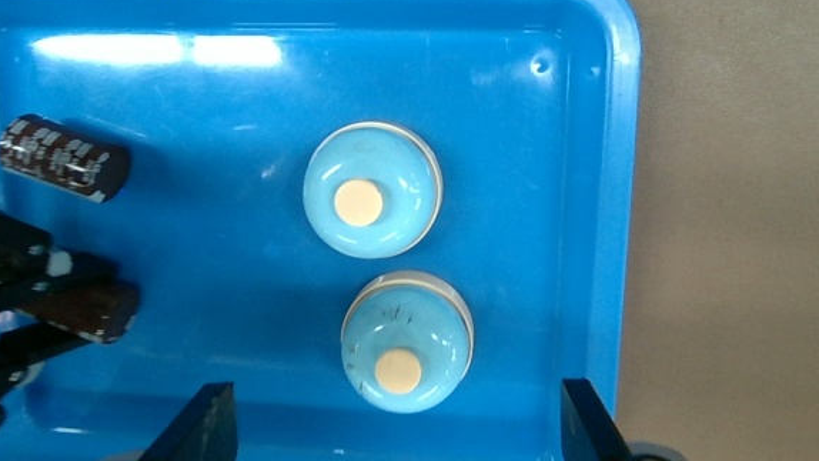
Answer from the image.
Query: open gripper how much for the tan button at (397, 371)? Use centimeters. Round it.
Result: In reality, the tan button at (397, 371) is 2 cm wide.
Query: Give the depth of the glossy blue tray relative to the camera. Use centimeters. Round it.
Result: Measured from the camera, the glossy blue tray is 27 cm away.
